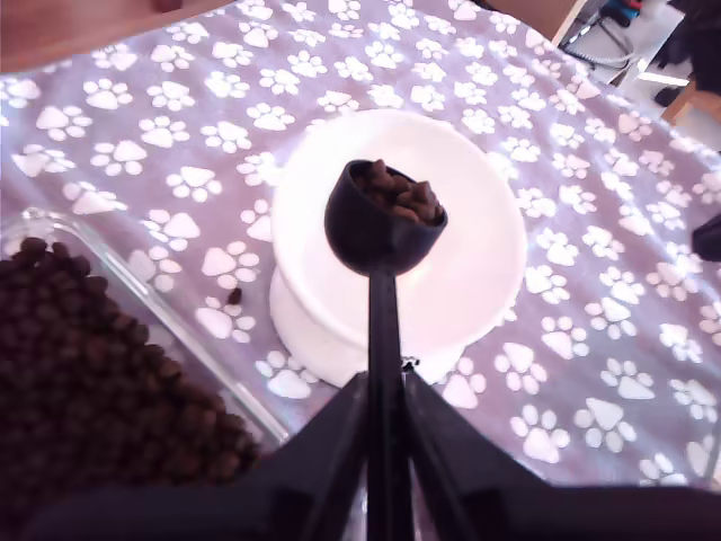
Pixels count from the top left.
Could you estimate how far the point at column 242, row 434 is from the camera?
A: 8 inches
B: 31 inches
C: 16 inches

A: 8 inches

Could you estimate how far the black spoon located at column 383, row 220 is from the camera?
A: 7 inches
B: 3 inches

A: 7 inches

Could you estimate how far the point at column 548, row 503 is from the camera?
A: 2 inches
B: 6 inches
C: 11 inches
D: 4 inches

A: 2 inches

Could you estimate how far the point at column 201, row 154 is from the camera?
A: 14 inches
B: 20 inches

A: 14 inches

